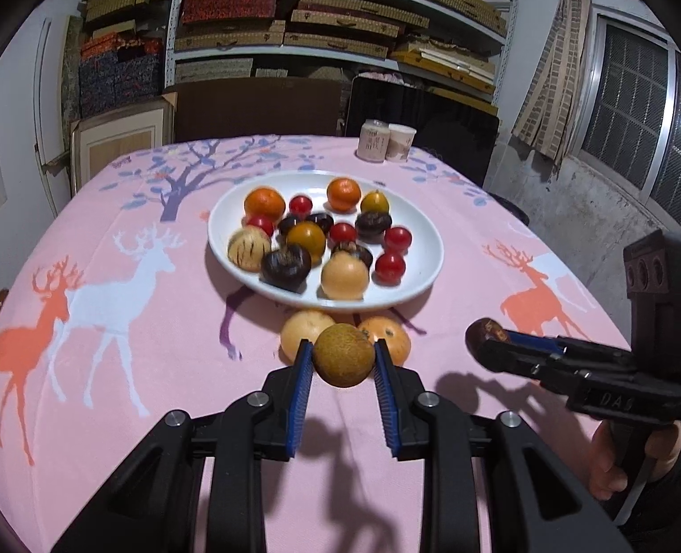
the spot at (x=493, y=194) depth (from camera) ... 62.2in.
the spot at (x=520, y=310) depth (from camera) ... 11.1in.
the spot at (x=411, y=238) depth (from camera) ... 11.9in.
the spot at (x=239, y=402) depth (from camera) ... 3.0in.
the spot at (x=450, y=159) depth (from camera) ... 58.0in.
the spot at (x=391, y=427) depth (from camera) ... 2.8in.
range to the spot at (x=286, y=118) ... 46.7in.
